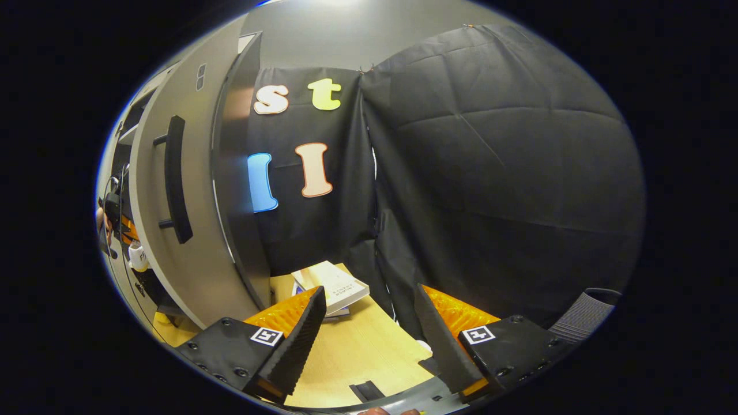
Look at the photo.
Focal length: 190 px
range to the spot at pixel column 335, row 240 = 40 in.
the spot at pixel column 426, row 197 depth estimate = 28 in.
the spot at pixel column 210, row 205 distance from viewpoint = 10 in.
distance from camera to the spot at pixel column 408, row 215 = 33 in.
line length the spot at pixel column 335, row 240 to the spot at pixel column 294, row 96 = 37 in.
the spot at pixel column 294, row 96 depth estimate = 29 in.
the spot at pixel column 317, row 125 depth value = 34 in.
